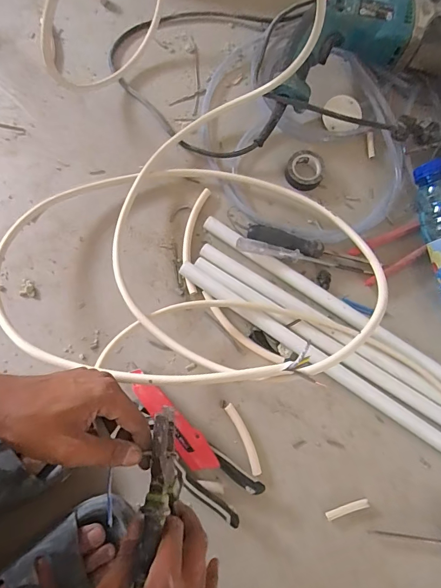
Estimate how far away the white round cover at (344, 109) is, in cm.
59.0
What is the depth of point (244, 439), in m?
0.463
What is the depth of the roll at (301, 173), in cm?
56.4
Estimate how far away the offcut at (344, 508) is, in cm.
44.7
